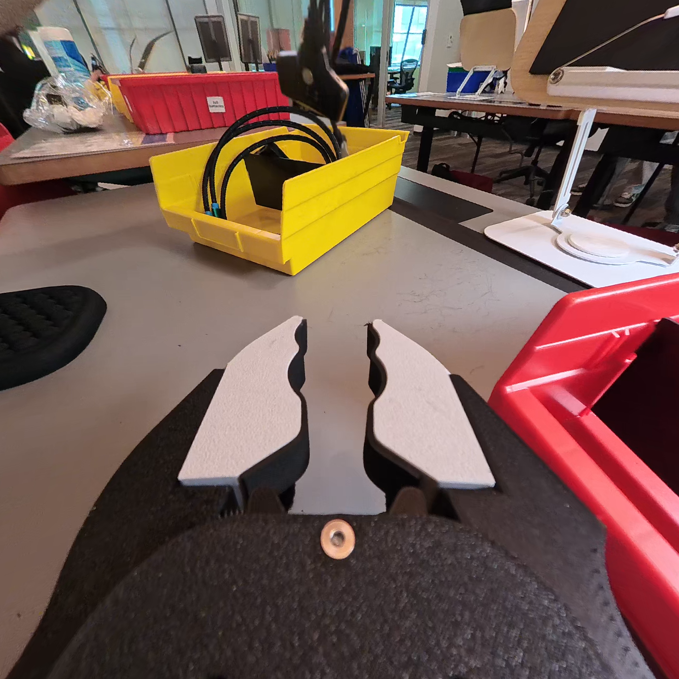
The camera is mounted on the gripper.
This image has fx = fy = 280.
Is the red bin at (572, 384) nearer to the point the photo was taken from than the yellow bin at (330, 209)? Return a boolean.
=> true
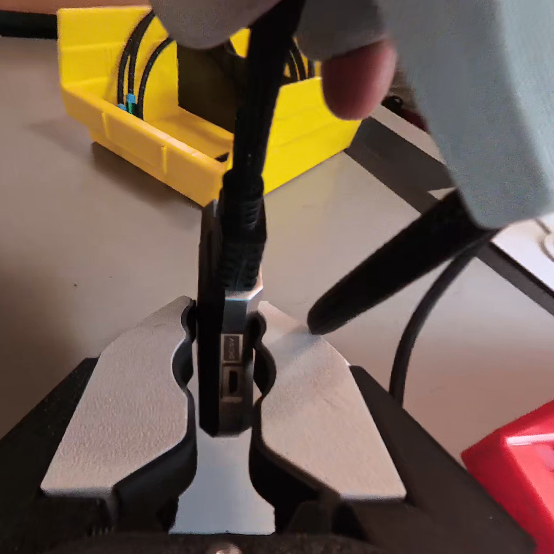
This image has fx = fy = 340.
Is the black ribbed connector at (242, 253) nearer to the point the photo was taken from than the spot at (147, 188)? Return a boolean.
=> true
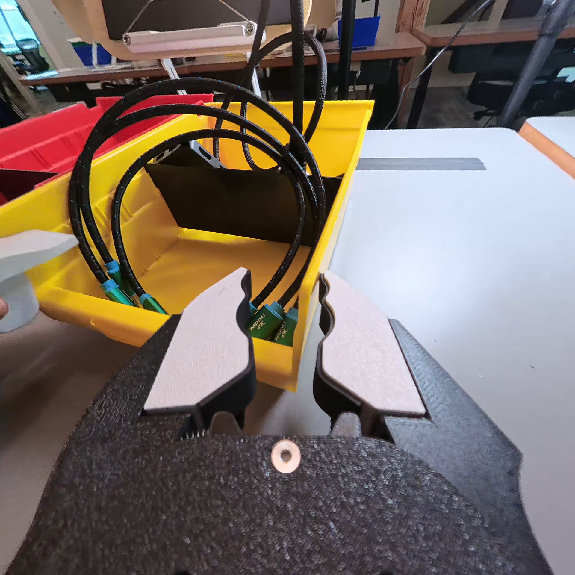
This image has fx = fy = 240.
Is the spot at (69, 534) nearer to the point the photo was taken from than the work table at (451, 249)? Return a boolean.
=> true
